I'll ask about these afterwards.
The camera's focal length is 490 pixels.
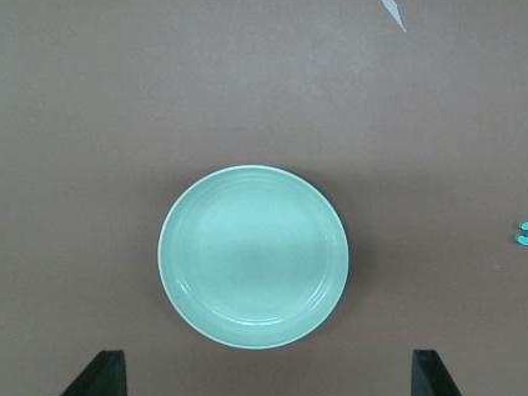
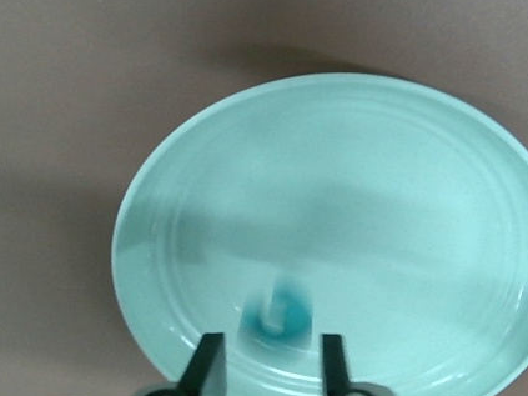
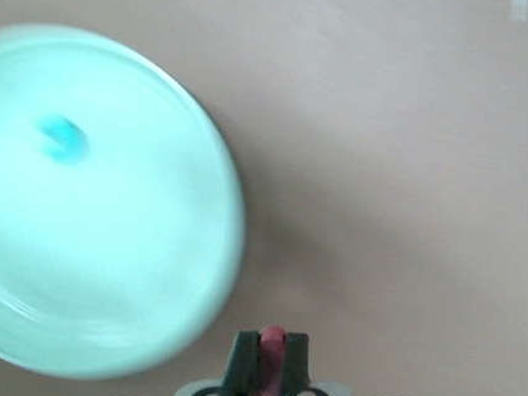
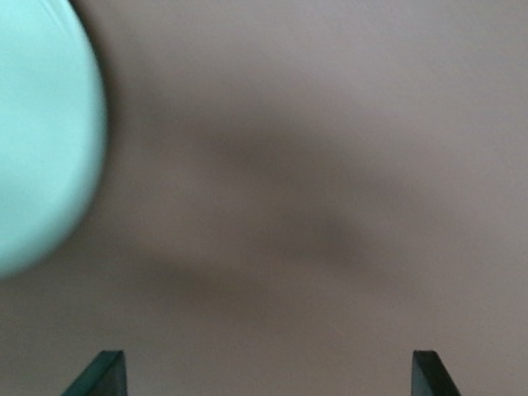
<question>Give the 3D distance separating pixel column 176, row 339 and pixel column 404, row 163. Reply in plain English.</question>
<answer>About 17.6 centimeters, straight-line.</answer>
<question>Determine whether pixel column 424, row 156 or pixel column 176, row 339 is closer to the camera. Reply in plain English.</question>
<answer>The nearer one is pixel column 424, row 156.</answer>
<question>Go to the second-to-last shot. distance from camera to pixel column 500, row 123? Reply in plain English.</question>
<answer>It's 27.1 centimeters away.</answer>
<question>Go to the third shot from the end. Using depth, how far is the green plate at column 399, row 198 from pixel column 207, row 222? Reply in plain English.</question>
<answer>8.6 centimeters or so.</answer>
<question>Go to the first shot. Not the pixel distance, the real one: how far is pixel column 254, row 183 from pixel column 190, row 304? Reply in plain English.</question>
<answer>Looks like 14.7 centimeters.</answer>
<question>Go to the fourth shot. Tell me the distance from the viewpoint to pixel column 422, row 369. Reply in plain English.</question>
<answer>It's roughly 13.4 centimeters from the lens.</answer>
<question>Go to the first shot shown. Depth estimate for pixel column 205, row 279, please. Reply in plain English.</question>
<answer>Around 53.4 centimeters.</answer>
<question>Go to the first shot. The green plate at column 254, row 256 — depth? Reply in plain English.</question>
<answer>It's 52.6 centimeters away.</answer>
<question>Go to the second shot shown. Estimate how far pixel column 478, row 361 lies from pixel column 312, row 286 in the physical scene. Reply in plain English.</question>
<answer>It's about 9.1 centimeters.</answer>
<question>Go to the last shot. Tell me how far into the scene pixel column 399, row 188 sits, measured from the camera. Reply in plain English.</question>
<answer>Looks like 27.1 centimeters.</answer>
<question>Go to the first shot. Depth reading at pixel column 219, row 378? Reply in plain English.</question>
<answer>About 56.1 centimeters from the camera.</answer>
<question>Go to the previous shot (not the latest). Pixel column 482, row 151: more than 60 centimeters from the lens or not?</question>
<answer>No</answer>
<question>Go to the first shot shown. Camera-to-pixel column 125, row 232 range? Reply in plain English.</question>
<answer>Roughly 53.9 centimeters from the viewpoint.</answer>
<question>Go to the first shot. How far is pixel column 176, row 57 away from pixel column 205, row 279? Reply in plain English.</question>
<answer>Approximately 23.5 centimeters.</answer>
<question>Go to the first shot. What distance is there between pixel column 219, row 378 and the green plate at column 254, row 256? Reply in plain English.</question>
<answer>Close to 15.1 centimeters.</answer>
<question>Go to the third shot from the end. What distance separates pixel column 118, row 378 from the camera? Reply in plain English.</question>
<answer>Approximately 29.0 centimeters.</answer>
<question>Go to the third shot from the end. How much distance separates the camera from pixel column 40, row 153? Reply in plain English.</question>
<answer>It's 22.3 centimeters away.</answer>
